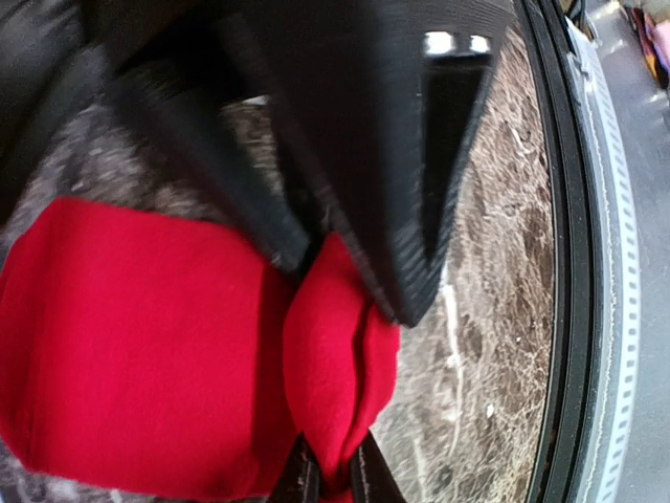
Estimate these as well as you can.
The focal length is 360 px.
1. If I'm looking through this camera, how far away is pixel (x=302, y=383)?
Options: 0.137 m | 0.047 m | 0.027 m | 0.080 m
0.080 m
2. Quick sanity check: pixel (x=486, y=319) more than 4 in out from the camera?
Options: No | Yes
Yes
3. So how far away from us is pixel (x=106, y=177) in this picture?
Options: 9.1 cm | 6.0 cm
9.1 cm
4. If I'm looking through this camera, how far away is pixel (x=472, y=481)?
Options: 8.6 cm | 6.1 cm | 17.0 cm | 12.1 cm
12.1 cm
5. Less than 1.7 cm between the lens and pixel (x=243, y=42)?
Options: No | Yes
No
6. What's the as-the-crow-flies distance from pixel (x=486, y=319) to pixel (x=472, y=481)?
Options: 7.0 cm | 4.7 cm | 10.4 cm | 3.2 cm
7.0 cm
